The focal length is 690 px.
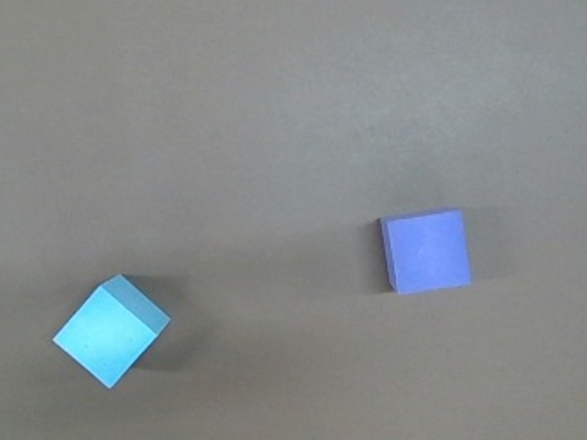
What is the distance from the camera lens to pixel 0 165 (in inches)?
23.71

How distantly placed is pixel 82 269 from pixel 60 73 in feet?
0.56

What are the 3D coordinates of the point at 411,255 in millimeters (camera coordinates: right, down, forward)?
(93, 28, 536)

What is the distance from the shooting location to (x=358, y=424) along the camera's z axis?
2.009 ft

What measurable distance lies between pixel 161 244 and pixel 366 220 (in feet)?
0.59

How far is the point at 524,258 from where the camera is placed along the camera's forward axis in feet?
1.96

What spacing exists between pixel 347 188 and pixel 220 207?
112 millimetres

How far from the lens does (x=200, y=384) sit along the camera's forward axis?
613 mm

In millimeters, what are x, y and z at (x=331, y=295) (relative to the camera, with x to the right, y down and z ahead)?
(34, 67, 605)

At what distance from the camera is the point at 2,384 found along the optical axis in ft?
2.02

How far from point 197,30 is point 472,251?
30.8 centimetres

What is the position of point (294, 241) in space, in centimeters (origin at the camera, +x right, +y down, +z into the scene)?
(0.1, 1.9, 60.2)

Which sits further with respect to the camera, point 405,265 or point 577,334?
point 577,334

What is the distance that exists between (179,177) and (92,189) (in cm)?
7.7

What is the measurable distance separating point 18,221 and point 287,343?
259 millimetres

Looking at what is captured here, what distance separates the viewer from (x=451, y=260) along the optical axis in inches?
21.07

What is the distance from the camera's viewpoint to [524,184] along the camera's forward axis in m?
0.59

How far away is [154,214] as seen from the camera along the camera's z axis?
1.977 feet

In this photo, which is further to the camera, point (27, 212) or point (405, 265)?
point (27, 212)

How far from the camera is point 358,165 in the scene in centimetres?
59.6

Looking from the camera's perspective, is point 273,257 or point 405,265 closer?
point 405,265
